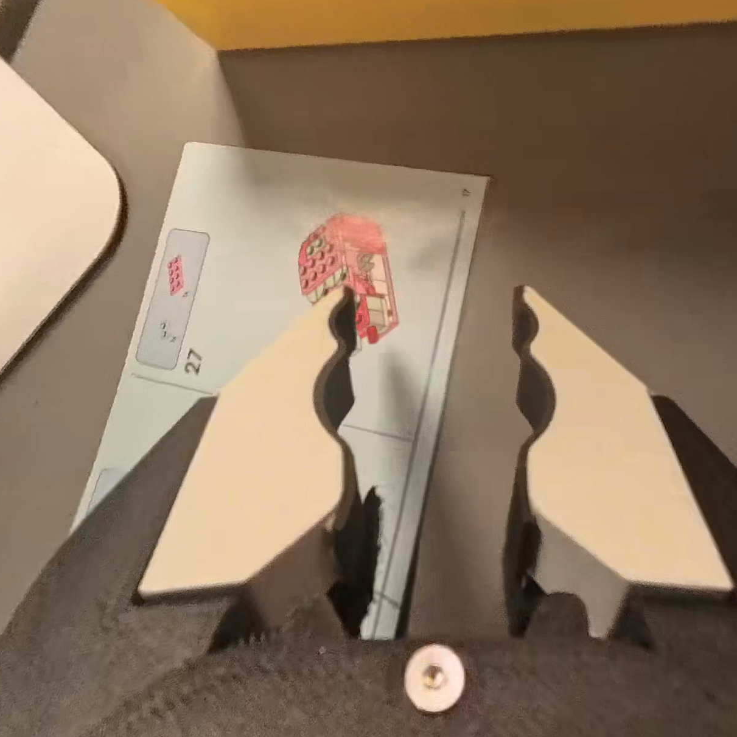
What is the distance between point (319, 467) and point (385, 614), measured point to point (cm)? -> about 10.7 centimeters
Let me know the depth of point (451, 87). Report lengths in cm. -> about 17.5 centimeters
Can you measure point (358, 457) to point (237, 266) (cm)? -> about 8.7 centimeters
